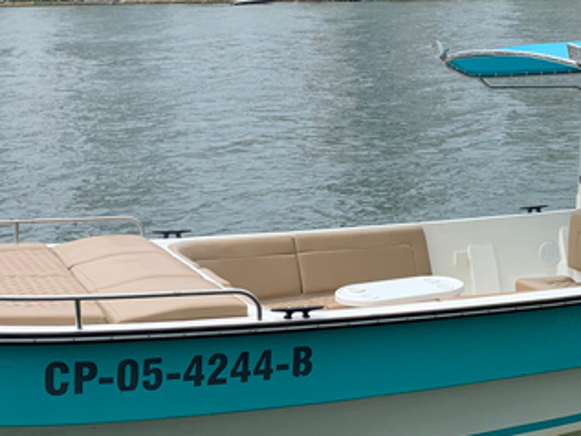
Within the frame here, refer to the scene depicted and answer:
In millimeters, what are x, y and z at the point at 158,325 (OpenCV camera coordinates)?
(-669, 550, 5490)

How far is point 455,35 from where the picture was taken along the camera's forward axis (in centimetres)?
5171

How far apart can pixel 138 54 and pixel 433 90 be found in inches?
939

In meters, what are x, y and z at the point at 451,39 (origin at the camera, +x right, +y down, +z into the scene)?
(7.94, -8.86, 49.25)

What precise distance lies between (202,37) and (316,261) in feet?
190

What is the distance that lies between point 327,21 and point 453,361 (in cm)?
7529

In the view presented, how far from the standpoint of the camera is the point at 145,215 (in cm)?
1594

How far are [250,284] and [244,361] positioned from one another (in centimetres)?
197

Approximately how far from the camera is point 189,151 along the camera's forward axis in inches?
847

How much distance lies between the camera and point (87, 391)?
557 cm

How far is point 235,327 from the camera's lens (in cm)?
548

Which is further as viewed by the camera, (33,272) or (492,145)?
(492,145)

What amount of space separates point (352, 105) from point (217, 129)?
4753 millimetres

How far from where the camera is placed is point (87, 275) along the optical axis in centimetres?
635

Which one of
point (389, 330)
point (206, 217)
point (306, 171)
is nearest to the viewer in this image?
point (389, 330)

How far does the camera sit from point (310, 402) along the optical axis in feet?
19.0

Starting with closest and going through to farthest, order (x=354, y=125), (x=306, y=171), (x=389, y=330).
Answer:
1. (x=389, y=330)
2. (x=306, y=171)
3. (x=354, y=125)

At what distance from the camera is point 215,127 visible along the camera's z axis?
972 inches

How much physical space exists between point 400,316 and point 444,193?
11.0 metres

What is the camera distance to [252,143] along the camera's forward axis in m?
22.1

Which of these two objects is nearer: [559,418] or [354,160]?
[559,418]

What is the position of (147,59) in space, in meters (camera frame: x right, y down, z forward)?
(-6.36, -7.17, 46.62)

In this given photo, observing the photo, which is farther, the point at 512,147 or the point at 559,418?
the point at 512,147
